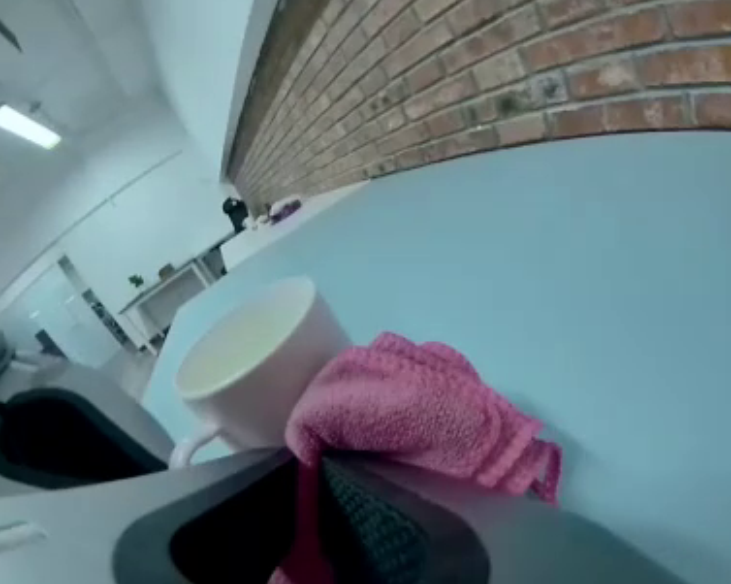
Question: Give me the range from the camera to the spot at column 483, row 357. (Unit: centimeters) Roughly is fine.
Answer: Approximately 18 centimeters.

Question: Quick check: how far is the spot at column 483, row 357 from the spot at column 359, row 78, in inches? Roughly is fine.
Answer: Approximately 34 inches.

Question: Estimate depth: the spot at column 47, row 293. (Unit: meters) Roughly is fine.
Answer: Approximately 2.88 meters.

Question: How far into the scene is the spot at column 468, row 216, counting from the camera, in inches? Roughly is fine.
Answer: Approximately 15 inches.

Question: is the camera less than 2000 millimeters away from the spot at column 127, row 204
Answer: No.

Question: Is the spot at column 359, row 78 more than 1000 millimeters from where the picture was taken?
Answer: No.

